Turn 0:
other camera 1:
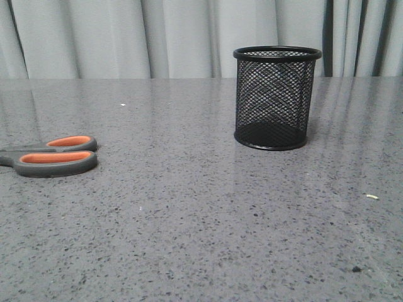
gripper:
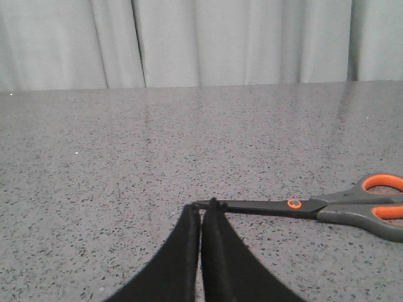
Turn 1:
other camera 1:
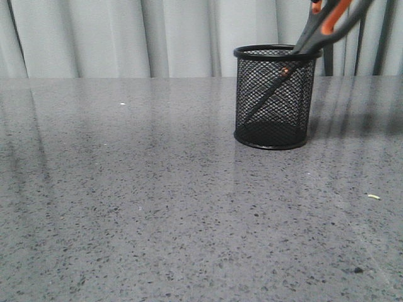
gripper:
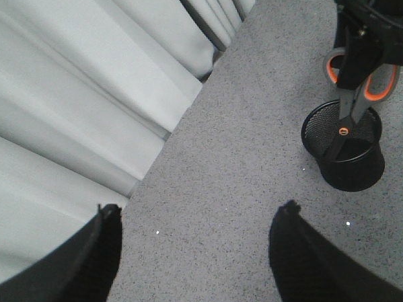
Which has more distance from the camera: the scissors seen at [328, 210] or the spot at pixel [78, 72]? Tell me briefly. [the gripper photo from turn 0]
The spot at pixel [78, 72], it's more distant.
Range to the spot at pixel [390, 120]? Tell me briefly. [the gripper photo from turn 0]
I'd estimate 43.1cm.
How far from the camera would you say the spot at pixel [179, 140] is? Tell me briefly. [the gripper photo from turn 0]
Estimated at 38.4cm.
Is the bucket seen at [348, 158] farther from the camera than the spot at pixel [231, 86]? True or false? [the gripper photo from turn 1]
False.
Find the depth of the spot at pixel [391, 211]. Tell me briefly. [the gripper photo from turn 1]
Looks like 42.2cm.
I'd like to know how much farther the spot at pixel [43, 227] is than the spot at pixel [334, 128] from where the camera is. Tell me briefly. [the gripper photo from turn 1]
Around 8.8cm, I think.
